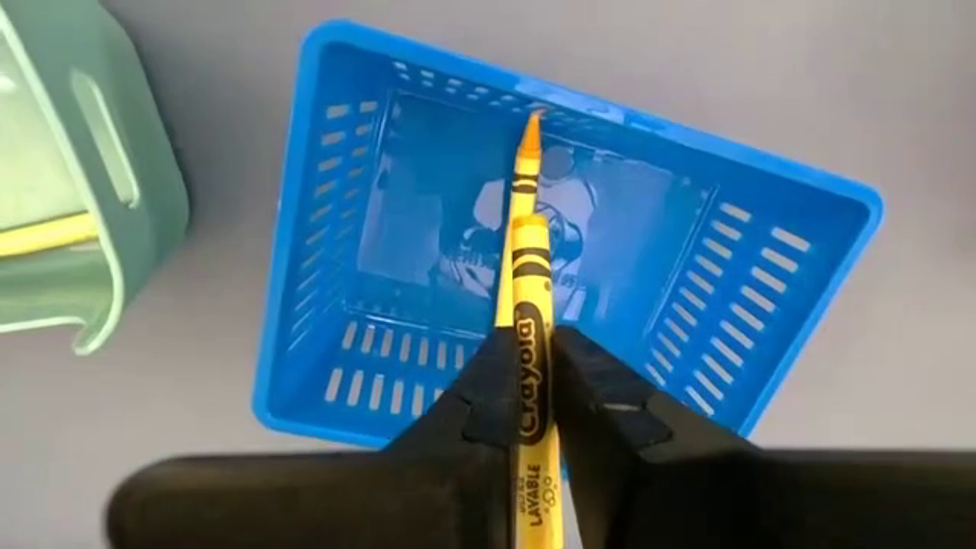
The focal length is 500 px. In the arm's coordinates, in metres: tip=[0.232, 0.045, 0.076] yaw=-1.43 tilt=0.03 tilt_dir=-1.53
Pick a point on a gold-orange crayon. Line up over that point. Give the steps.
Gold-orange crayon: at (522, 311)
Where the gripper would land: (512, 246)
Error right in the picture ≈ -0.004 m
Error up in the picture ≈ 0.012 m (measured in the arm's xy plane; from this camera angle, the point appears below the landing spot)
Picture right, in the arm's axes = (cos(yaw), sin(yaw)) = (cos(-1.43), sin(-1.43)) = (0.140, -0.990)
Picture up, in the arm's axes = (-sin(yaw), cos(yaw)) = (0.990, 0.140)
Move = error right × picture right + error up × picture up = -0.004 × (0.140, -0.990) + 0.012 × (0.990, 0.140) = (0.011, 0.006) m
Target = tip + move = (0.232, 0.045) + (0.011, 0.006) = (0.243, 0.051) m
Length of the move = √(0.011² + 0.006²) = 0.013 m
Already lined up (within 0.02 m)? 0.013 < 0.02, so yes
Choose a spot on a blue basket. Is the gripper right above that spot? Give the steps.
Blue basket: at (763, 260)
Where the gripper would land: (512, 246)
Error right in the picture ≈ 0.078 m
Error up in the picture ≈ 0.004 m
Picture right, in the arm's axes = (cos(yaw), sin(yaw)) = (cos(-1.43), sin(-1.43)) = (0.140, -0.990)
Picture up, in the arm's axes = (-sin(yaw), cos(yaw)) = (0.990, 0.140)
Move = error right × picture right + error up × picture up = 0.078 × (0.140, -0.990) + 0.004 × (0.990, 0.140) = (0.015, -0.077) m
Target = tip + move = (0.232, 0.045) + (0.015, -0.077) = (0.247, -0.032) m
Length of the move = √(0.015² + (-0.077)²) = 0.078 m
Lined up (within 0.02 m)? 0.078 ≥ 0.02, so no
